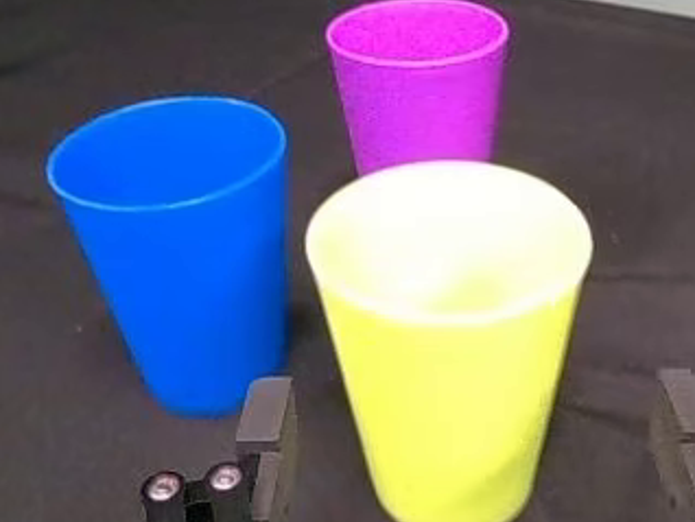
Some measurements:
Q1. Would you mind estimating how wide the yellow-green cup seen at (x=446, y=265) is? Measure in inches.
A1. 2.1 in

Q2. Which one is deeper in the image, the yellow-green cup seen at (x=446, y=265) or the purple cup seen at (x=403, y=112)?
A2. the purple cup

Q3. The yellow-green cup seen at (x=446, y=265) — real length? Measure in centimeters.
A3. 9.1 cm

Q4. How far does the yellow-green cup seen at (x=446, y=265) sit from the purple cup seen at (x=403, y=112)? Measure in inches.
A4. 3.0 in

